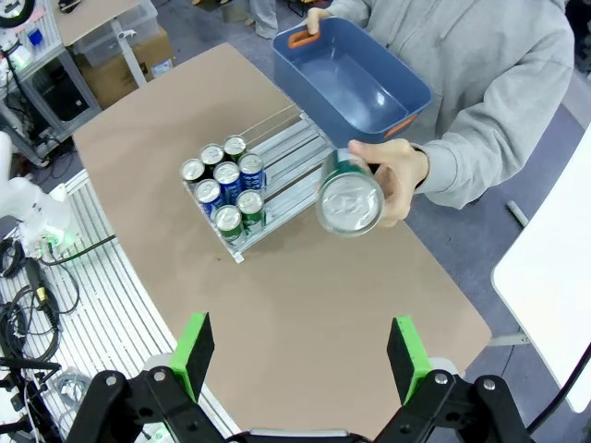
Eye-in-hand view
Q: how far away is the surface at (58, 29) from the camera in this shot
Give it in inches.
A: 49.3 in
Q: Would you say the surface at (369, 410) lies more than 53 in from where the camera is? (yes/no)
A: no
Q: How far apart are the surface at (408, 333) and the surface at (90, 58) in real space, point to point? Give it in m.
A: 2.185 m
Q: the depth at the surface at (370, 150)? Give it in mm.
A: 340 mm
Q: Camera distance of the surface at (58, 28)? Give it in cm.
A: 125.6 cm
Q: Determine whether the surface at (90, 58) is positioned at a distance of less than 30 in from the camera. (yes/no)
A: no
